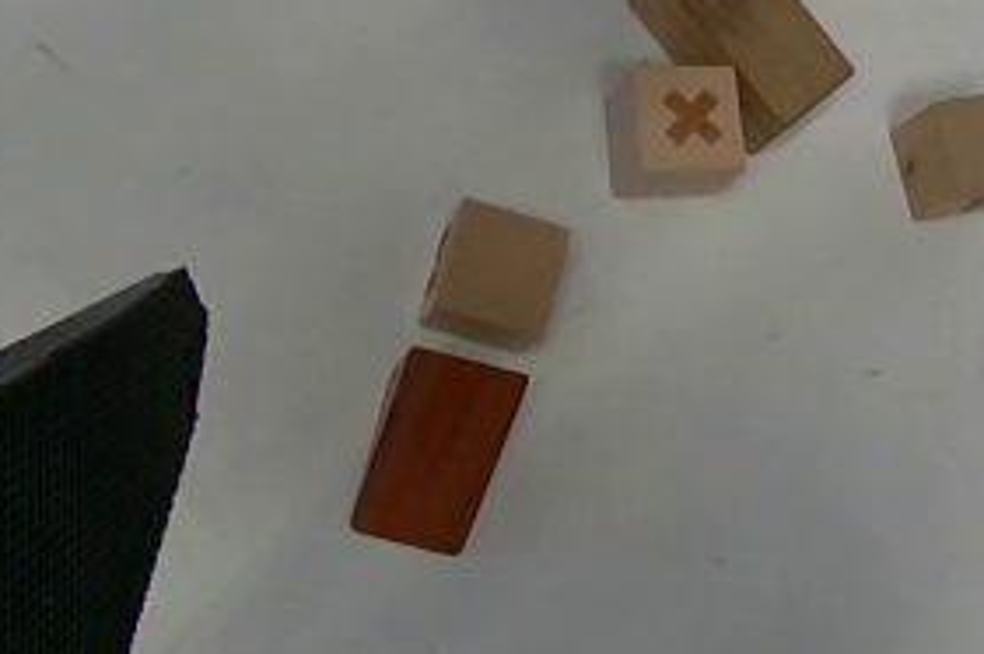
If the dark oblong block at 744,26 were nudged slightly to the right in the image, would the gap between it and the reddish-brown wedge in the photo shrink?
no
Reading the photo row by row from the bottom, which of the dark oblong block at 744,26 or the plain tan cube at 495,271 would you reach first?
the plain tan cube
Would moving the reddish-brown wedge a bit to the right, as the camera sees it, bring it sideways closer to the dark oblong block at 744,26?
yes
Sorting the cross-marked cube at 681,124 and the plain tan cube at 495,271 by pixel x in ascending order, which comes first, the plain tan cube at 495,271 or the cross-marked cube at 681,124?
the plain tan cube
